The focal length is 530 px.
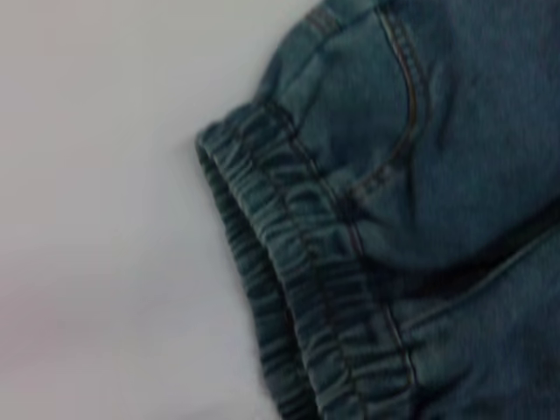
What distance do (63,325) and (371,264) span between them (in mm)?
144

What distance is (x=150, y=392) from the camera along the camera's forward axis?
23.6 cm

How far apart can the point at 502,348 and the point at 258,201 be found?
0.395 ft

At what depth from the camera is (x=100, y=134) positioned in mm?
273

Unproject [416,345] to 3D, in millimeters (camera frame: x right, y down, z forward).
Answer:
(59, 55, 221)

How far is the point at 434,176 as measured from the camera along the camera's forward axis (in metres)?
0.248

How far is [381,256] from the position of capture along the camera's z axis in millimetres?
235

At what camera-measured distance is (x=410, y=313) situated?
228mm

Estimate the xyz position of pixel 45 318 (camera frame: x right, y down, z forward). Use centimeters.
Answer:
(-10.6, 4.9, 25.1)

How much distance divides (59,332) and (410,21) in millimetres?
226

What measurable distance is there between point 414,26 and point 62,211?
0.646ft

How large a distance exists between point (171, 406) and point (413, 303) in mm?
114

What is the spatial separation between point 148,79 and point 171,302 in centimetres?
11.7

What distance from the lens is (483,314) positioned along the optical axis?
0.734 ft

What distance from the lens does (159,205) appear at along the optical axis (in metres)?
0.259

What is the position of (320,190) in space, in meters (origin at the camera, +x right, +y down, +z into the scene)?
(0.021, -0.011, 0.246)

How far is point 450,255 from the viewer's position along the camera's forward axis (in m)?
0.237

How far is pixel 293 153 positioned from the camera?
0.252 metres
